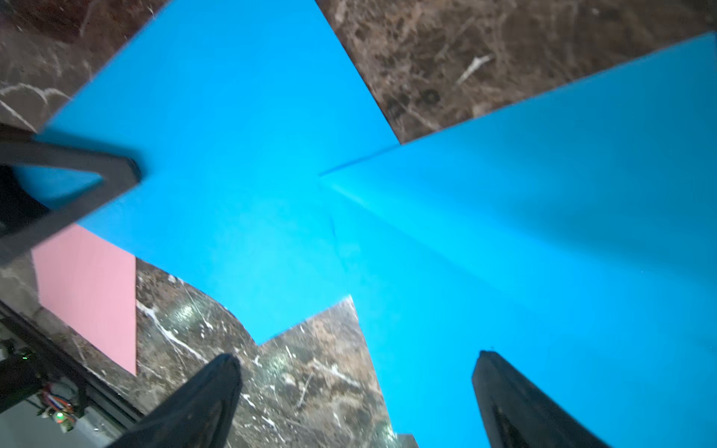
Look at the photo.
sideways offset of the blue sheets at (232,155) from fingertips (m): left by 0.083
TCP to the blue sheets at (232,155) along tool axis (m): 0.102
